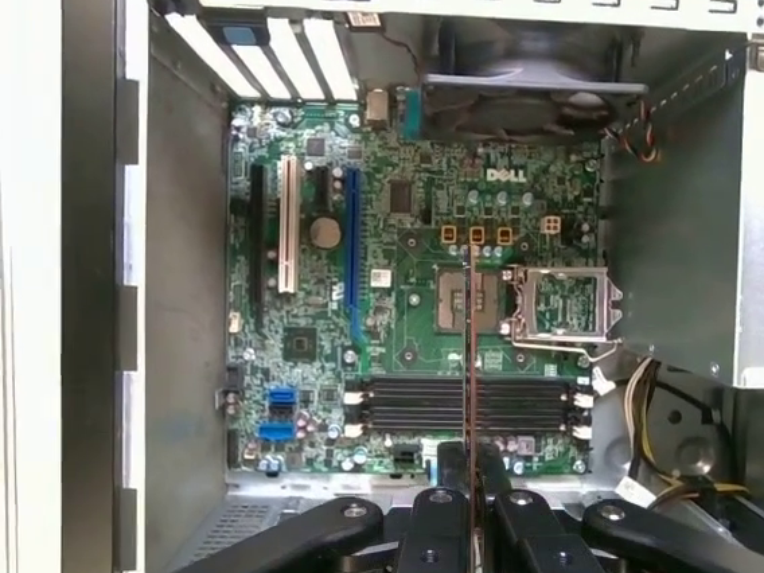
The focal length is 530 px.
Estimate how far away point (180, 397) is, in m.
0.290
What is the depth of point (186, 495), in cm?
29.8
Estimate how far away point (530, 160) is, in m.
0.351
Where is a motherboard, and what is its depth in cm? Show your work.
Pixel: (357, 215)
Opposite edges: (229, 283), (604, 292)
Apparent span = sqrt((604 - 229)^2 + (292 - 283)^2) = 375 px
Actual span: about 24.2 cm
Distance from the camera = focal length * actual span / apparent span = 530 * 24.2 / 375 = 34.2 cm
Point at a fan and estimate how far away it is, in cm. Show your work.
Pixel: (513, 81)
Opposite edges: (425, 77), (646, 87)
Apparent span = sqrt((646 - 425)^2 + (87 - 77)^2) = 221 px
Actual span: about 8.7 cm
Distance from the camera = focal length * actual span / apparent span = 530 * 8.7 / 221 = 20.9 cm
